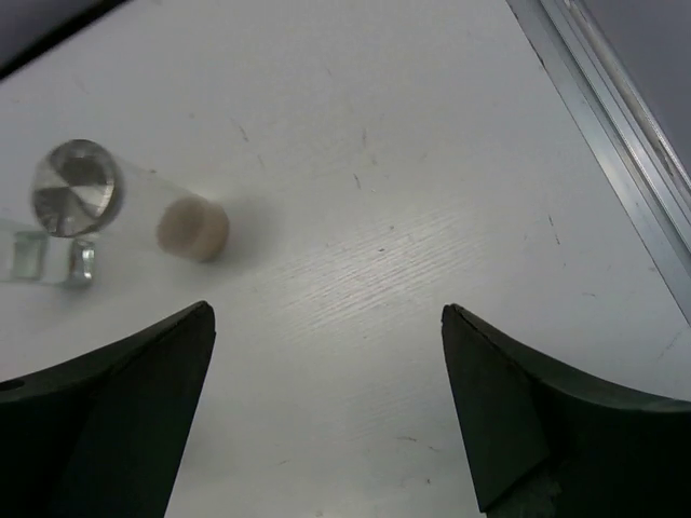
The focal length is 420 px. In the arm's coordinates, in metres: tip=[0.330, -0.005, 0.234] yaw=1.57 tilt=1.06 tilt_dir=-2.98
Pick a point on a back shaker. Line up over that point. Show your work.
Back shaker: at (76, 189)
Going straight down, the gripper lands at: (409, 321)
Offset right in the picture ≈ -0.202 m
Offset up in the picture ≈ 0.085 m
Picture right, in the arm's axes = (cos(yaw), sin(yaw)) = (cos(1.57), sin(1.57)) = (0.001, 1.000)
Picture up, in the arm's axes = (-sin(yaw), cos(yaw)) = (-1.000, 0.001)
Move = offset right * picture right + offset up * picture up = -0.202 * (0.001, 1.000) + 0.085 * (-1.000, 0.001) = (-0.085, -0.202) m
Target = tip + move = (0.330, -0.005) + (-0.085, -0.202) = (0.245, -0.207) m
Length of the move = sqrt((-0.085)^2 + (-0.202)^2) = 0.219 m
Lined up to begin with (within 0.02 m)? 0.219 >= 0.02, so no
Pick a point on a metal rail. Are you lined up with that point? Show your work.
Metal rail: at (604, 130)
Going straight down, the gripper lands at: (409, 321)
Offset right in the picture ≈ 0.163 m
Offset up in the picture ≈ 0.157 m
Picture right, in the arm's axes = (cos(yaw), sin(yaw)) = (cos(1.57), sin(1.57)) = (0.001, 1.000)
Picture up, in the arm's axes = (-sin(yaw), cos(yaw)) = (-1.000, 0.001)
Move = offset right * picture right + offset up * picture up = 0.163 * (0.001, 1.000) + 0.157 * (-1.000, 0.001) = (-0.157, 0.163) m
Target = tip + move = (0.330, -0.005) + (-0.157, 0.163) = (0.173, 0.158) m
Length of the move = sqrt((-0.157)^2 + 0.163^2) = 0.226 m
Lined up (within 0.02 m)? 0.226 >= 0.02, so no
